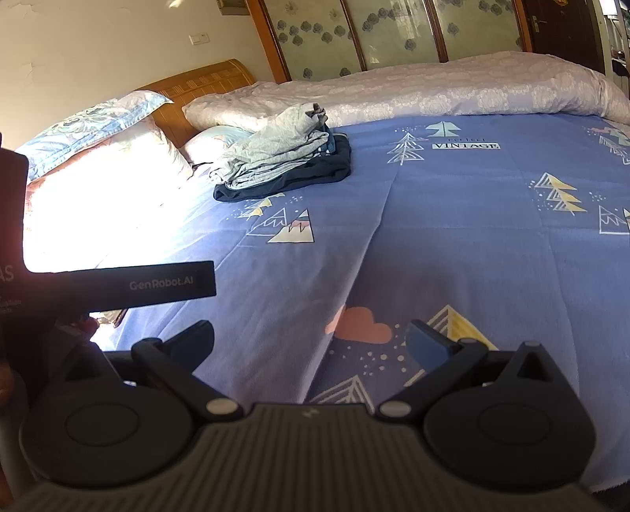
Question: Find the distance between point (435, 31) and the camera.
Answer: About 157.4 cm.

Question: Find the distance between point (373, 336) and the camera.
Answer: About 28.7 cm.

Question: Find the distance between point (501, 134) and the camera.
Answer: About 60.6 cm.

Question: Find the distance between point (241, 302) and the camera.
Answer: About 39.3 cm.

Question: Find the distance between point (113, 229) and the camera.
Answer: About 76.1 cm.

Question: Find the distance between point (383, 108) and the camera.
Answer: About 87.6 cm.

